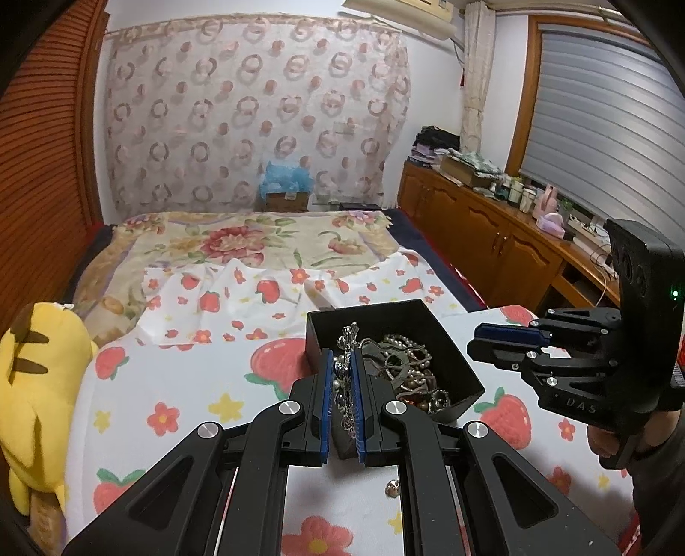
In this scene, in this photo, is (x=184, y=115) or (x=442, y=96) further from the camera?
(x=442, y=96)

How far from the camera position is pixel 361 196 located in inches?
80.26

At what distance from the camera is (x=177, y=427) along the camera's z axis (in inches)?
7.08

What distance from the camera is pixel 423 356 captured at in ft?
0.901

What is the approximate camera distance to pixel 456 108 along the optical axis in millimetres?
1743

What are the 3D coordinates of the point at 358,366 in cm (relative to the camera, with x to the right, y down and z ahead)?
(0.7, 3.1, 10.6)

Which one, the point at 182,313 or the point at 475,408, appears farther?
the point at 182,313

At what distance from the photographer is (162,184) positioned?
1.479 meters

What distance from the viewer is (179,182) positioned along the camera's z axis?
60.07 inches

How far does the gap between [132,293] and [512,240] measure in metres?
1.687

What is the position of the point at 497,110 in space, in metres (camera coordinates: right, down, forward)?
(1.189, -1.389, 1.402)

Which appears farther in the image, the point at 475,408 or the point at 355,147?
the point at 355,147

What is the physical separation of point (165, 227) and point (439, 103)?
221.3 cm

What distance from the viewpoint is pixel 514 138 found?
1.356 meters

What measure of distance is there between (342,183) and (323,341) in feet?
6.272

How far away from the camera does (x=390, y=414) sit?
0.075 meters

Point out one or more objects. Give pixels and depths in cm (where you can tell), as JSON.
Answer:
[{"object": "yellow plush toy", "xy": [38, 377]}, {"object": "small silver ring", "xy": [392, 488]}, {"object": "floral blanket", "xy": [240, 243], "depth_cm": 98.1}, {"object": "black open box", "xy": [445, 337], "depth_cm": 24.4}]

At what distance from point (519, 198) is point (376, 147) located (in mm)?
1127
